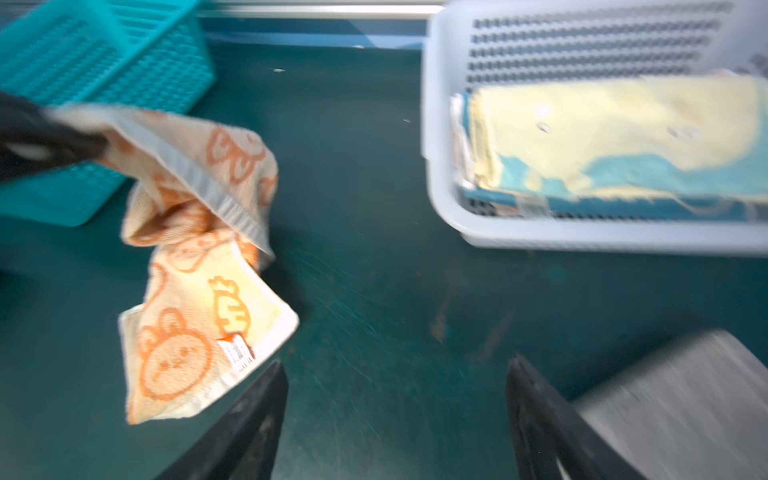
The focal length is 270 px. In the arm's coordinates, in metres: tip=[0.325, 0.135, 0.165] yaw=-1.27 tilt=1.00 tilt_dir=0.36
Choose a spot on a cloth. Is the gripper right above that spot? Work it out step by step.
Cloth: pixel (183, 345)
Going straight down, the gripper lands at: (400, 383)
Gap right in the picture ≈ -0.189 m
Gap up in the picture ≈ 0.029 m
Picture right, in the arm's axes = (cos(yaw), sin(yaw)) = (cos(-1.27), sin(-1.27)) = (0.296, -0.955)
Picture up, in the arm's axes = (-sin(yaw), cos(yaw)) = (0.955, 0.296)
Move = gap right · picture right + gap up · picture up = -0.189 · (0.296, -0.955) + 0.029 · (0.955, 0.296) = (-0.028, 0.189) m
New position = tip + move = (0.325, 0.135) + (-0.028, 0.189) = (0.297, 0.324) m
Distance to move = √((-0.028)² + 0.189²) = 0.191 m
Lined up (within 0.02 m)? 0.191 ≥ 0.02, so no
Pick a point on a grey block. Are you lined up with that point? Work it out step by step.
Grey block: pixel (685, 407)
Going straight down, the gripper lands at: (400, 383)
Gap right in the picture ≈ 0.185 m
Gap up in the picture ≈ -0.015 m
Picture right, in the arm's axes = (cos(yaw), sin(yaw)) = (cos(-1.27), sin(-1.27)) = (0.296, -0.955)
Picture up, in the arm's axes = (-sin(yaw), cos(yaw)) = (0.955, 0.296)
Move = gap right · picture right + gap up · picture up = 0.185 · (0.296, -0.955) + (-0.015) · (0.955, 0.296) = (0.040, -0.181) m
New position = tip + move = (0.325, 0.135) + (0.040, -0.181) = (0.365, -0.046) m
Distance to move = √(0.040² + (-0.181)²) = 0.185 m
Lined up (within 0.02 m)? 0.185 ≥ 0.02, so no
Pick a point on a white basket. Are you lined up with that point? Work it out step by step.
White basket: pixel (432, 124)
Going straight down, the gripper lands at: (400, 383)
Gap right in the picture ≈ 0.036 m
Gap up in the picture ≈ 0.167 m
Picture right, in the arm's axes = (cos(yaw), sin(yaw)) = (cos(-1.27), sin(-1.27)) = (0.296, -0.955)
Picture up, in the arm's axes = (-sin(yaw), cos(yaw)) = (0.955, 0.296)
Move = gap right · picture right + gap up · picture up = 0.036 · (0.296, -0.955) + 0.167 · (0.955, 0.296) = (0.170, 0.015) m
New position = tip + move = (0.325, 0.135) + (0.170, 0.015) = (0.495, 0.150) m
Distance to move = √(0.170² + 0.015²) = 0.171 m
Lined up (within 0.02 m)? 0.171 ≥ 0.02, so no
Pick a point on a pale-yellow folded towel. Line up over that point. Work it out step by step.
Pale-yellow folded towel: pixel (602, 120)
Going straight down, the gripper lands at: (400, 383)
Gap right in the picture ≈ 0.204 m
Gap up in the picture ≈ 0.204 m
Picture right, in the arm's axes = (cos(yaw), sin(yaw)) = (cos(-1.27), sin(-1.27)) = (0.296, -0.955)
Picture up, in the arm's axes = (-sin(yaw), cos(yaw)) = (0.955, 0.296)
Move = gap right · picture right + gap up · picture up = 0.204 · (0.296, -0.955) + 0.204 · (0.955, 0.296) = (0.255, -0.134) m
New position = tip + move = (0.325, 0.135) + (0.255, -0.134) = (0.580, 0.001) m
Distance to move = √(0.255² + (-0.134)²) = 0.288 m
Already lined up (within 0.02 m)? 0.288 ≥ 0.02, so no
